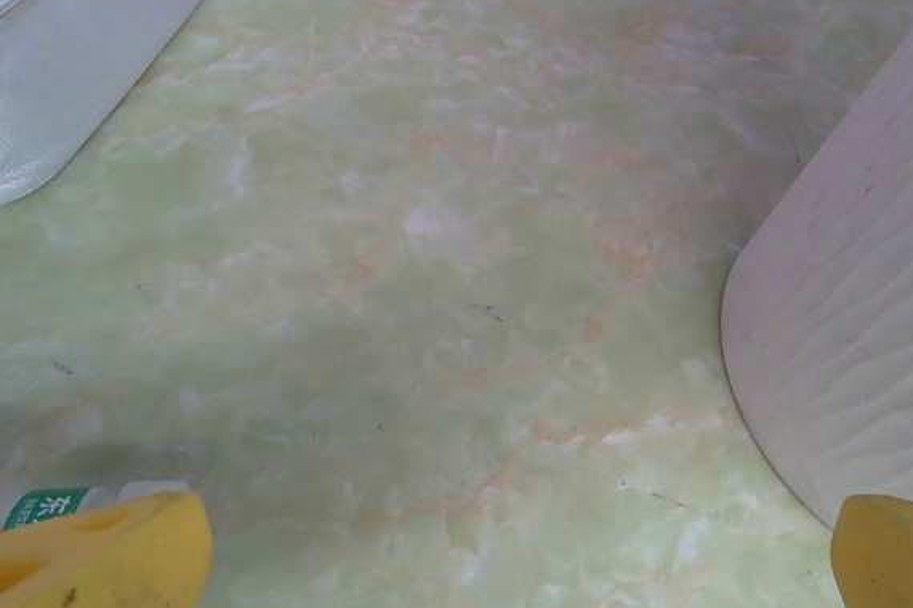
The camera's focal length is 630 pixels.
- tool tip to the small bottle seen at [37, 506], in tool frame
Tell me briefly.
- 15.5 centimeters to the left, 8.5 centimeters down and 6.9 centimeters forward from the fingertips.
